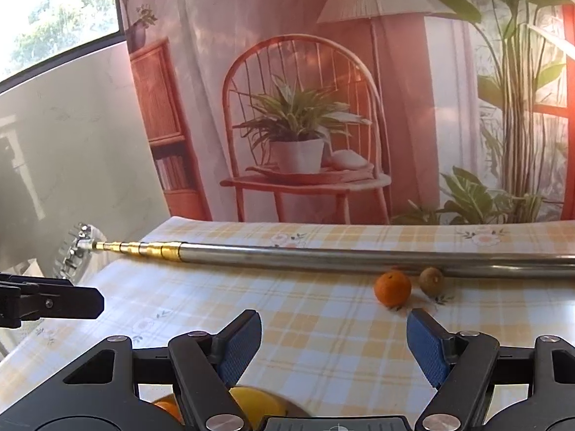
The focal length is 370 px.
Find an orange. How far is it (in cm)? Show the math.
Location: (393, 286)
Opposite edges: (377, 299), (408, 278)
Size in pixels = sqrt((408 - 377)**2 + (299 - 278)**2) = 37 px
True size ~ 3.8 cm
Distance = focal length * true size / size in pixels = 370 * 3.8 / 37 = 38.0 cm
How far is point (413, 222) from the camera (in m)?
0.855
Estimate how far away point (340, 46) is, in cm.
70.7
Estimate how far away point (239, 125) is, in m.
0.886
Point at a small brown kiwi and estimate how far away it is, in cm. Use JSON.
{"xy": [431, 280], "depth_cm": 36.7}
